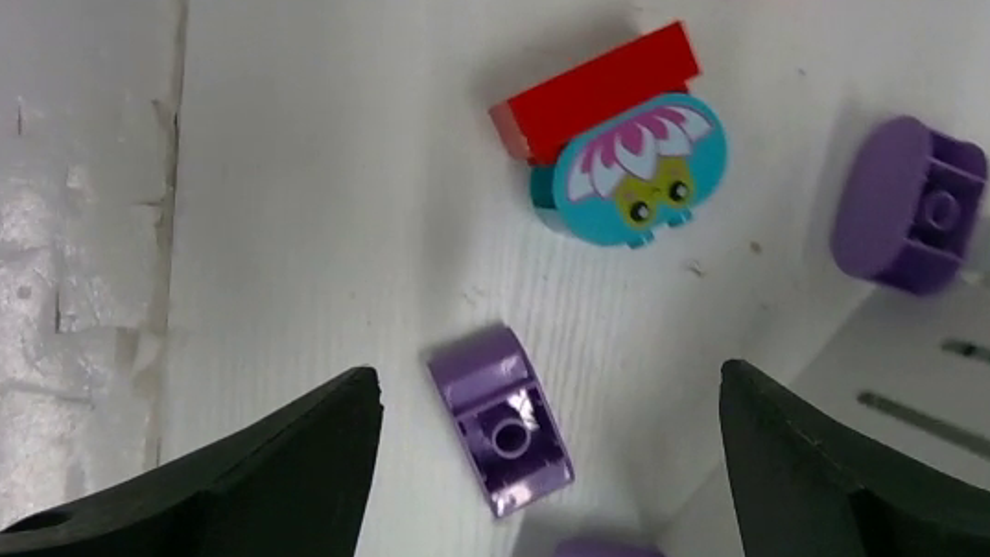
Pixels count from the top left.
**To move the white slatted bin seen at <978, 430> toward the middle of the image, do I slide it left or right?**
left

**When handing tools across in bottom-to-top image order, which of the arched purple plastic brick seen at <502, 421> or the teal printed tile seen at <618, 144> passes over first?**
the arched purple plastic brick

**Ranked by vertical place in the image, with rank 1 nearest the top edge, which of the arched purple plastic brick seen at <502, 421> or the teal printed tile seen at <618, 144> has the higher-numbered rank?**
the arched purple plastic brick

